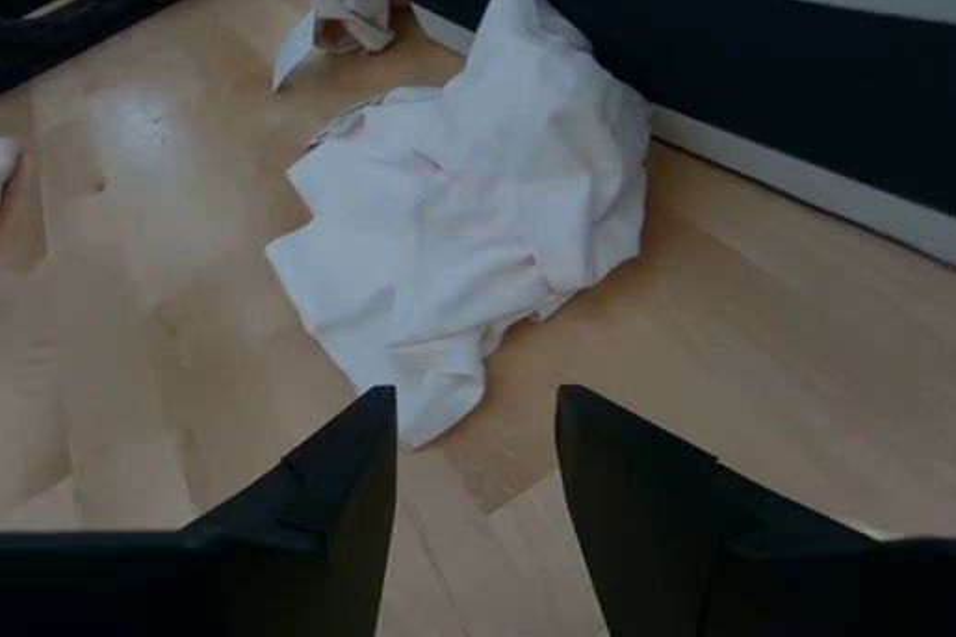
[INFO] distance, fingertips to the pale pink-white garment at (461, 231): 115 mm
